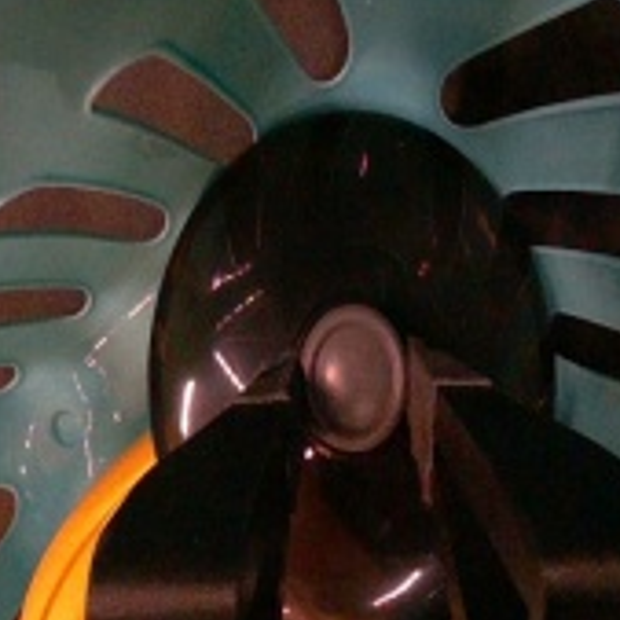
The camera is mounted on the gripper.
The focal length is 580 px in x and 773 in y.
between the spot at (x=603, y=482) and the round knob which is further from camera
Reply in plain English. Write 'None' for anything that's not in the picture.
The round knob is deeper.
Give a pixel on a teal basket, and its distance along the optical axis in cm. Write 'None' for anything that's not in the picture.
(x=64, y=60), 9.5cm
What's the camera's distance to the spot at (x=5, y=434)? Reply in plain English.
I'd say 20.8cm.
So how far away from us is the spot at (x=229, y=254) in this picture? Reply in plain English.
The camera is 16.2cm from the spot at (x=229, y=254).
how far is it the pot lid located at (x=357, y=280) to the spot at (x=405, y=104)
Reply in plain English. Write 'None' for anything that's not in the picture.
The distance is about 5.1cm.
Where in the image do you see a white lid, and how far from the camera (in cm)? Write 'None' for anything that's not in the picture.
None
